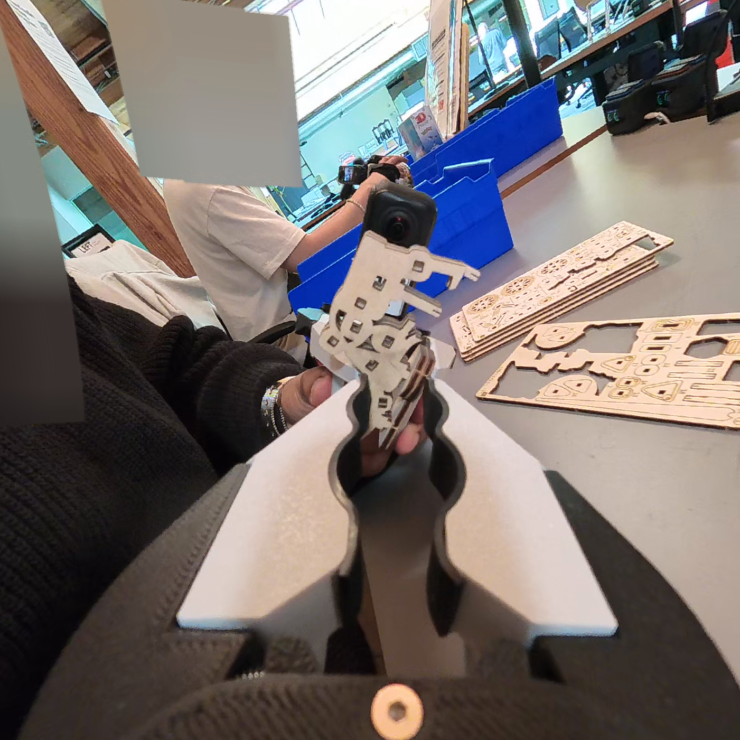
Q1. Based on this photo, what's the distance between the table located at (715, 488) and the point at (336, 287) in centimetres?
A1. 43.4

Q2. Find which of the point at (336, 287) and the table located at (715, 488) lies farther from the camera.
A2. point at (336, 287)

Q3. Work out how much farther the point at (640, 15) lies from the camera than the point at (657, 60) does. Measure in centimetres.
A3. 132.3

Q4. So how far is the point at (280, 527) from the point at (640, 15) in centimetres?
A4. 271.1

